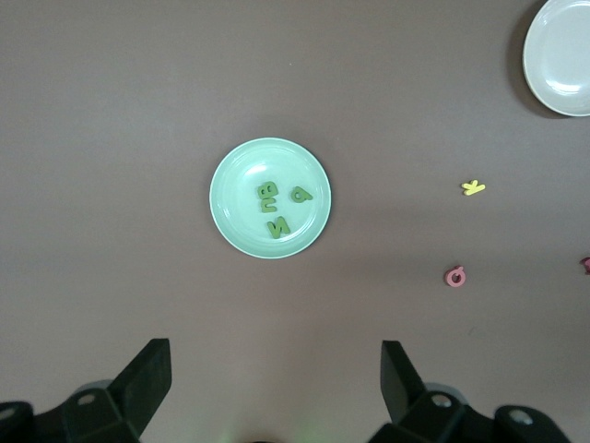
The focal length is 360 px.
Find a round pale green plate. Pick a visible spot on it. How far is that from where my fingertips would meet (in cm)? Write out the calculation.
Where the fingertips would meet: at (275, 360), depth ≈ 16.4 cm
Round pale green plate: at (275, 170), depth ≈ 60.0 cm
Ahead = object depth - fingertip depth = 60.0 - 16.4 = 43.6 cm
Right of the fingertips ≈ -2.8 cm
Down from the fingertips ≈ -15.5 cm
Total distance = √(ahead² + right² + down²) = √(43.6² + (-2.8)² + (-15.5)²) = 46.4 cm
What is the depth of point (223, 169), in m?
0.586
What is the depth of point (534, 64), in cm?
56.4
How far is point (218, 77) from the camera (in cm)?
57.8
